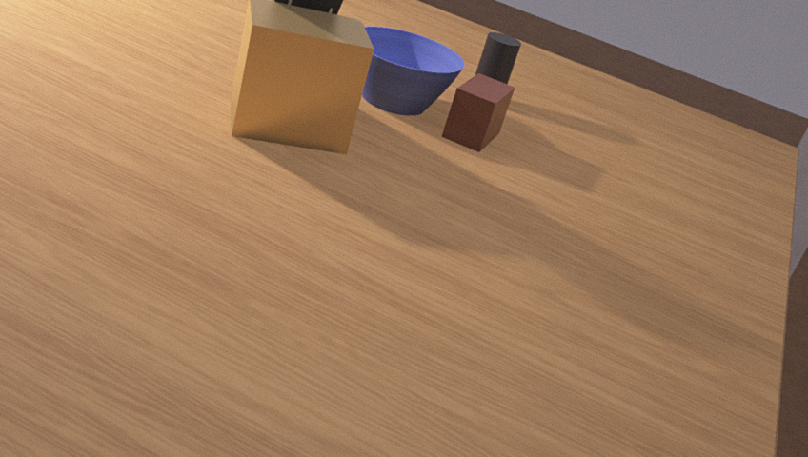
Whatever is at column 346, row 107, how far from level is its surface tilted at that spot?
About 90 degrees.

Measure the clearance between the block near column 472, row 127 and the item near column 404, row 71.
About 0.011 m.

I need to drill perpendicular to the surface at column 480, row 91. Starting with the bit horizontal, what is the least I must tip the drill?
About 89 degrees.

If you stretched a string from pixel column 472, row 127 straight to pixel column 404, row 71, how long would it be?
About 0.074 m.

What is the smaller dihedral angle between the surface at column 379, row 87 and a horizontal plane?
About 64 degrees.

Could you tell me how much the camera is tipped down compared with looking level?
About 28 degrees.

